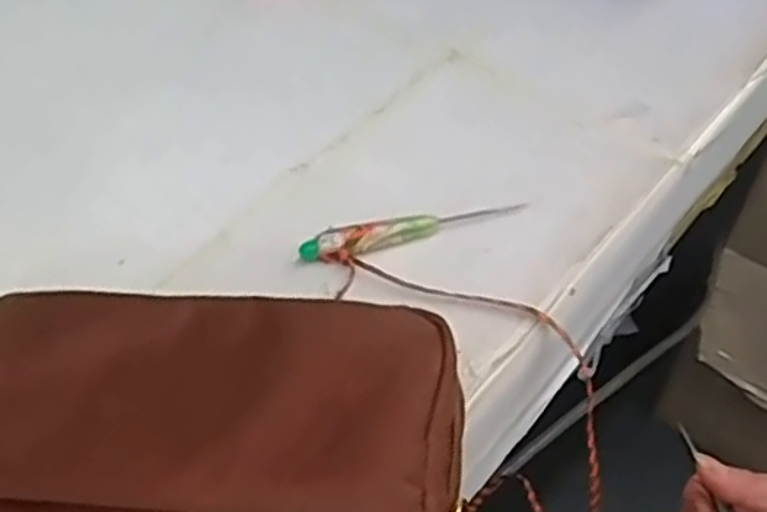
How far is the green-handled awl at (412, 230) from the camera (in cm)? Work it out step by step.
Edge pixels: (299, 246), (523, 210)
Real size ≈ 11.4 cm
Apparent size = sqrt((523 - 299)^2 + (246 - 210)^2) = 227 px
Focal length ≈ 850 px
Depth = focal length * real size / apparent size = 850 * 11.4 / 227 = 42.7 cm
